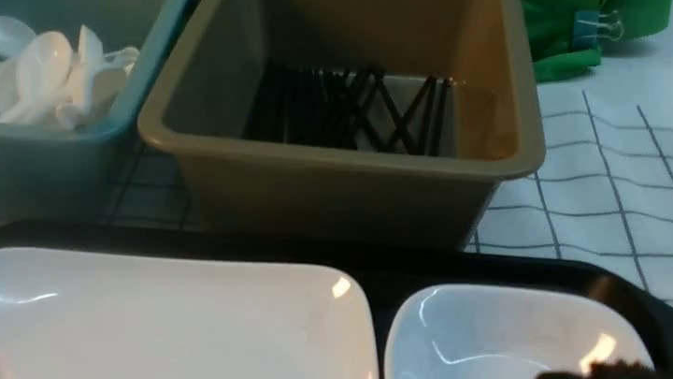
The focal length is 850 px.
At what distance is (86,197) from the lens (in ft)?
1.764

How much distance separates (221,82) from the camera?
624mm

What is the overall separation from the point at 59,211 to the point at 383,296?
0.713ft

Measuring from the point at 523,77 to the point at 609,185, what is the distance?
0.404 ft

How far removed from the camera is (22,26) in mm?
708

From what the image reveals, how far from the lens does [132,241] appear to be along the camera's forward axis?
0.528 m

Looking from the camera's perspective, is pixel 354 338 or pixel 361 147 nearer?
pixel 354 338

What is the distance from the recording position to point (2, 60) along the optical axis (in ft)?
2.250

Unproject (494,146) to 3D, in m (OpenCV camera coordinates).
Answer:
(0.101, -0.028, 0.556)

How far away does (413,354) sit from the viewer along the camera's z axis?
1.442ft

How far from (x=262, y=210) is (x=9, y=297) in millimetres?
156

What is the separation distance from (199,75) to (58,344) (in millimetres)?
214

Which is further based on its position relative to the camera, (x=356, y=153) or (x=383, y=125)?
(x=383, y=125)

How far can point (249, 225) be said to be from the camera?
53.3cm

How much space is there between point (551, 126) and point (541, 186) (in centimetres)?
8.9

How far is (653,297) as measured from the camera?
0.490 metres

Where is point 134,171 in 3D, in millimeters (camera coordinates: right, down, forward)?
(-149, -13, 616)

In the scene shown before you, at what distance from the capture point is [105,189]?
54.7cm

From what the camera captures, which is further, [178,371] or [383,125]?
[383,125]

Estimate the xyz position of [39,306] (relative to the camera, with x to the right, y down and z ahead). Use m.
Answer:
(-0.170, 0.067, 0.474)

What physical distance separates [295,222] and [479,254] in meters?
0.115
